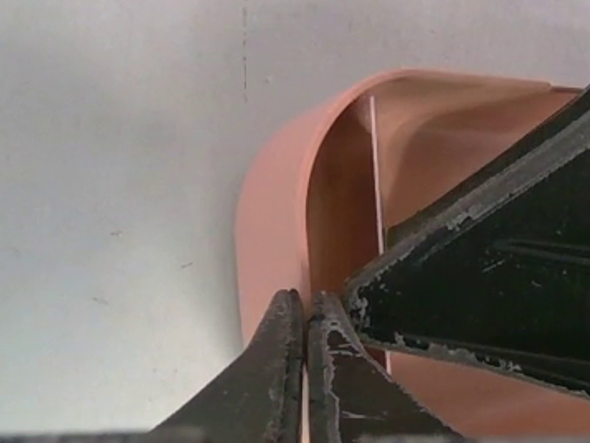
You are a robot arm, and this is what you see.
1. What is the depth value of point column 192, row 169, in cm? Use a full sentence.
The depth of point column 192, row 169 is 18.5cm.
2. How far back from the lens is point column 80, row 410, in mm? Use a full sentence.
Looking through the camera, point column 80, row 410 is about 166mm away.
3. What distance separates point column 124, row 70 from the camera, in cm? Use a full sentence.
Point column 124, row 70 is at a depth of 17.9cm.
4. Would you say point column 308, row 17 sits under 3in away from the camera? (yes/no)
no
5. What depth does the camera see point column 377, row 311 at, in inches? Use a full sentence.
Point column 377, row 311 appears at a camera distance of 5.6in.
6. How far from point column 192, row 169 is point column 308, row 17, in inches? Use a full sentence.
The straight-line distance between point column 308, row 17 and point column 192, row 169 is 2.3in.
